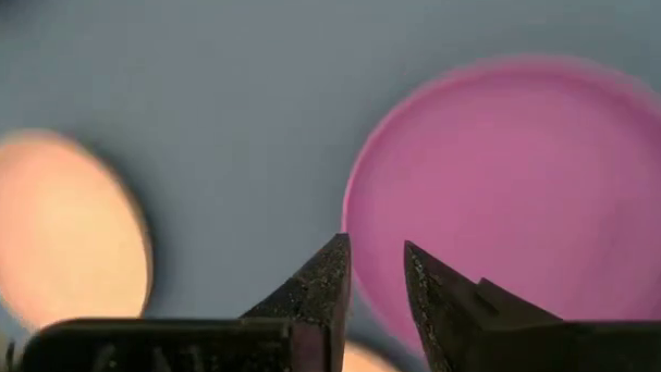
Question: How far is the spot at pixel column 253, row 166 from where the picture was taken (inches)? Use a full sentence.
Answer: The estimated depth of the spot at pixel column 253, row 166 from the camera is 10.4 in.

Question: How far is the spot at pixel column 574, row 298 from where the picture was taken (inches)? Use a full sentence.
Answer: The estimated depth of the spot at pixel column 574, row 298 from the camera is 8.4 in.

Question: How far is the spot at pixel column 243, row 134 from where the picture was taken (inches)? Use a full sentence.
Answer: The estimated depth of the spot at pixel column 243, row 134 from the camera is 10.3 in.

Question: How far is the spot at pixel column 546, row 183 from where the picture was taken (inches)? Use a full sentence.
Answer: The estimated depth of the spot at pixel column 546, row 183 from the camera is 8.2 in.

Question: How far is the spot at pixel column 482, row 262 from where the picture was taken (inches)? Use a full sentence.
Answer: The estimated depth of the spot at pixel column 482, row 262 from the camera is 9.0 in.

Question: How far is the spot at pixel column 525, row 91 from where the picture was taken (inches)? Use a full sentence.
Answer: The estimated depth of the spot at pixel column 525, row 91 from the camera is 7.7 in.

